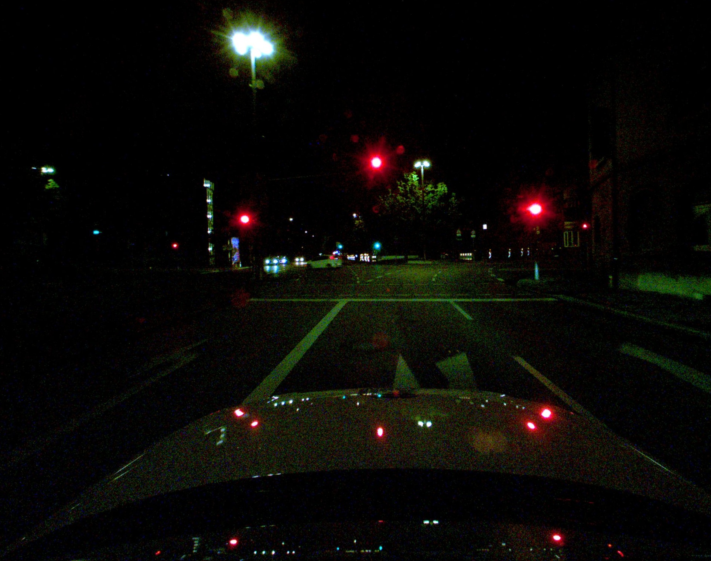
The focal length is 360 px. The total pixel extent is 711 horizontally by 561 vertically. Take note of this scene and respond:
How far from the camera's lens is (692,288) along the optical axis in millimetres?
8436

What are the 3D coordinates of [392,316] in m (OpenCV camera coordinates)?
(0.90, 0.85, 8.55)

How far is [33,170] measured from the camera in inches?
800

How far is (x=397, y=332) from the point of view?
6.97 meters

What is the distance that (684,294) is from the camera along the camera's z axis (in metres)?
8.50

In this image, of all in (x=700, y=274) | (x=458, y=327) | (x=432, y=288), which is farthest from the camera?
(x=432, y=288)

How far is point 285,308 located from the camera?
10386 millimetres

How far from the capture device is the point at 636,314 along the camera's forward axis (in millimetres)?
7277

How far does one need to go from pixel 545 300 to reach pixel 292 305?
7573 millimetres

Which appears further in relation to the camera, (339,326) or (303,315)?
(303,315)

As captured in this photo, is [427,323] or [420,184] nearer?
[427,323]

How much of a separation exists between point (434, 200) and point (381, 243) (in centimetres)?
1866

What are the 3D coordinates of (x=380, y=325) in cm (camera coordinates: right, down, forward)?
(55, 93, 759)

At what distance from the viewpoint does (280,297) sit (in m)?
13.1

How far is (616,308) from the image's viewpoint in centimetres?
794

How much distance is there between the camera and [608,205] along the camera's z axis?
1213 cm

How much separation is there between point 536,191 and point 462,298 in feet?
26.0

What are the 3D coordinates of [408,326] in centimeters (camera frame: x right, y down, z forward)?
(110, 93, 733)

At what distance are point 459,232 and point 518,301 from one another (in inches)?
1418

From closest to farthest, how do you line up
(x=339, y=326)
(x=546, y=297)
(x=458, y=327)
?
1. (x=458, y=327)
2. (x=339, y=326)
3. (x=546, y=297)

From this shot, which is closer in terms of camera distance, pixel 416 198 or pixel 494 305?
pixel 494 305

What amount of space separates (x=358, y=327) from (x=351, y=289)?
7.51 metres

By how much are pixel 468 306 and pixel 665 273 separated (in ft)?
18.0
